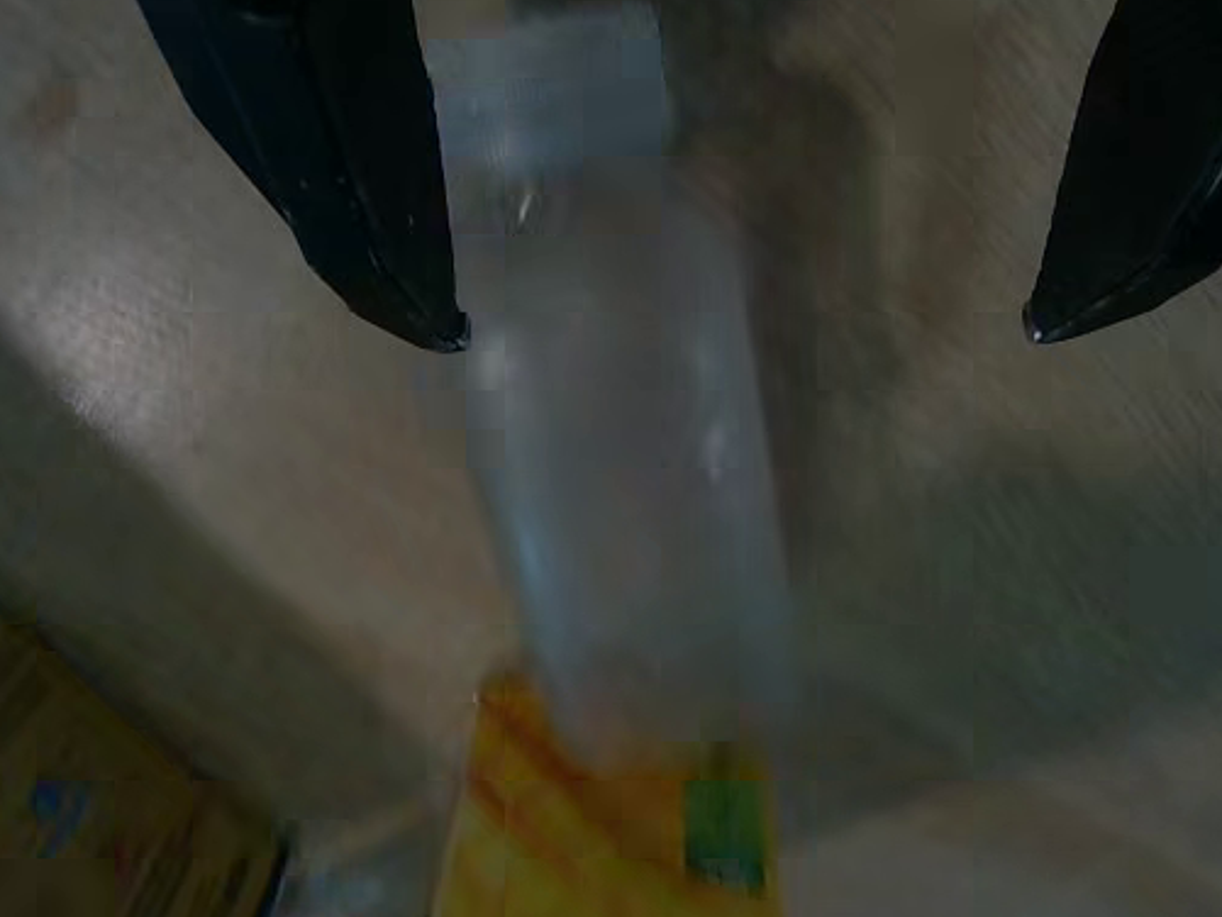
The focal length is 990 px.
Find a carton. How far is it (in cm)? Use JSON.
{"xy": [603, 879], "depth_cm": 17.7}
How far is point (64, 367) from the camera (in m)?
0.188
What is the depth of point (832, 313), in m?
0.185
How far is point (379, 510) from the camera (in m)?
0.203
